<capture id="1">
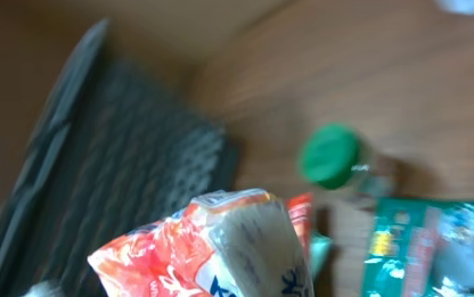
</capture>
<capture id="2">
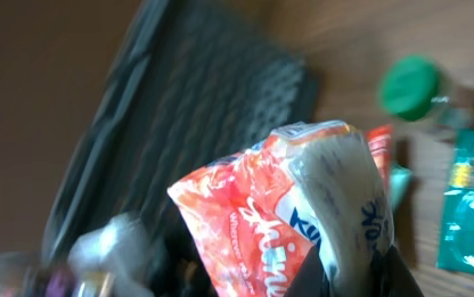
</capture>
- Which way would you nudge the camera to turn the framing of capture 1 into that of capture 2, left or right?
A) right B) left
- B)
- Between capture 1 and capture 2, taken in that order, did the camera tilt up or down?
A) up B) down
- B)
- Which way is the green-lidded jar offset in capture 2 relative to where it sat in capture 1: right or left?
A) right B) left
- A)
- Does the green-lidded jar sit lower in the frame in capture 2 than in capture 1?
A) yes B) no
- B)
